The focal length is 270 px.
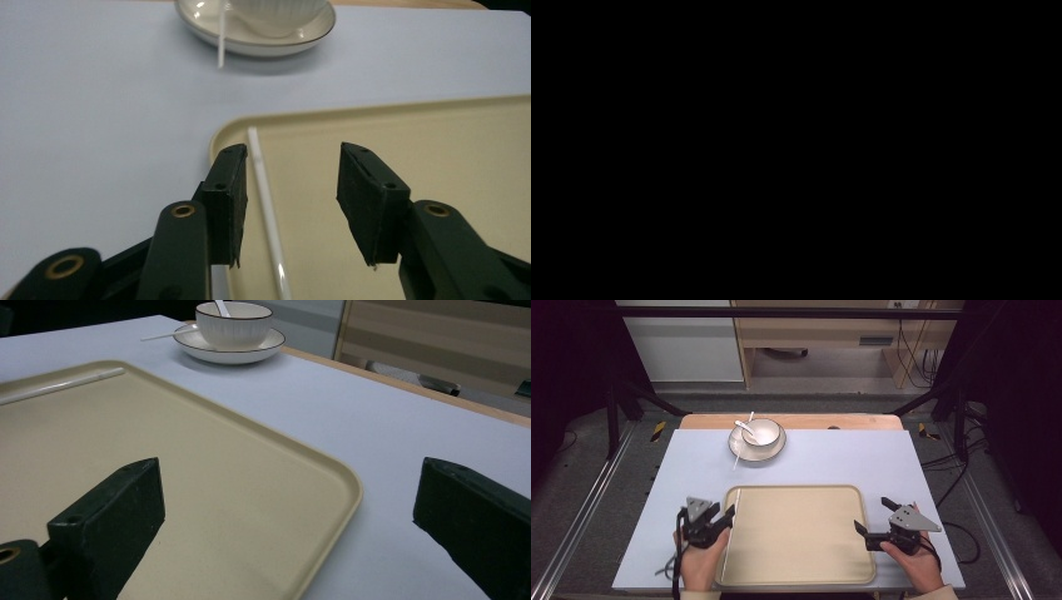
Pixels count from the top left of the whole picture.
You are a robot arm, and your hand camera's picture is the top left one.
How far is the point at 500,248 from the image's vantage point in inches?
7.19

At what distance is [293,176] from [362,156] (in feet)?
0.359

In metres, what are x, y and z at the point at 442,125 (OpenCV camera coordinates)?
(0.169, -0.023, 0.255)

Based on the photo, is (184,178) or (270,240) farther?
(184,178)

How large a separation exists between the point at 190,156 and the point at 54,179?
0.287 ft

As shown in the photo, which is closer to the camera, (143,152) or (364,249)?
(364,249)

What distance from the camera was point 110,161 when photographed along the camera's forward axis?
189 millimetres

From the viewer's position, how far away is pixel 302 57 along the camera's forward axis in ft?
0.999

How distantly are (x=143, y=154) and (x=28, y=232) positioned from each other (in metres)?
0.077

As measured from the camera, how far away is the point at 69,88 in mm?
228

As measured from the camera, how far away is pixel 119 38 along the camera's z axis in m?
0.284

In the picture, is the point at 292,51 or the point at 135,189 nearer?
the point at 135,189

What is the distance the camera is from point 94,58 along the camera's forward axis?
0.258m

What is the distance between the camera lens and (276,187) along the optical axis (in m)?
0.190

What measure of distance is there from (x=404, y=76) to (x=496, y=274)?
0.983 ft

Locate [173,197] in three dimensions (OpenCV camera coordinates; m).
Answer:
(-0.060, 0.031, 0.179)

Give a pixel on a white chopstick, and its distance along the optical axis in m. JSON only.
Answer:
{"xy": [265, 206], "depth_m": 0.178}

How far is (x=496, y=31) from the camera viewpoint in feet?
1.375
